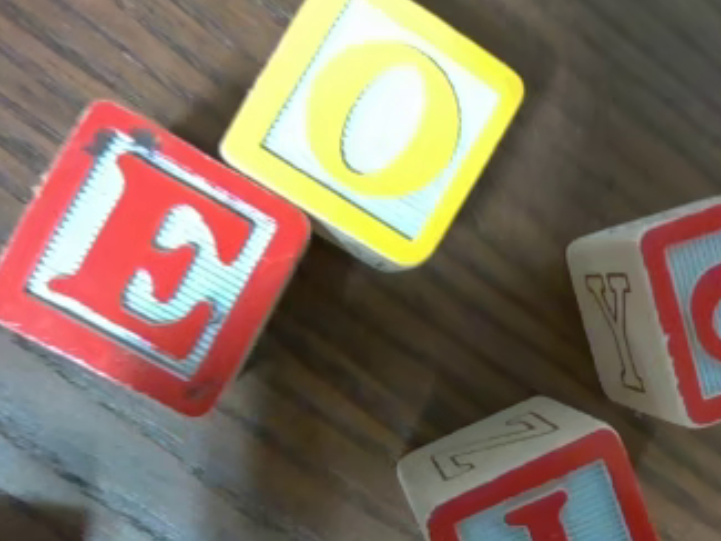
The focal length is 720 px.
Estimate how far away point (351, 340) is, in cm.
12.3
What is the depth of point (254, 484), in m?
0.123
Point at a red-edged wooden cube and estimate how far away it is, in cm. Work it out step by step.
Location: (147, 267)
Edges: (34, 199), (263, 326)
Size in the image = √((263 - 34)² + (326 - 199)²) = 262 px
Actual size ≈ 3.1 cm
Depth = focal length · actual size / size in the image = 720 · 3.1 / 262 = 8.5 cm
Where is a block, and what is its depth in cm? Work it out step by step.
Location: (369, 129)
Edges: (271, 55), (472, 186)
Size in the image = √((472 - 271)² + (186 - 55)²) = 240 px
Actual size ≈ 3.0 cm
Depth = focal length · actual size / size in the image = 720 · 3.0 / 240 = 9.0 cm
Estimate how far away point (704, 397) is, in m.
0.103
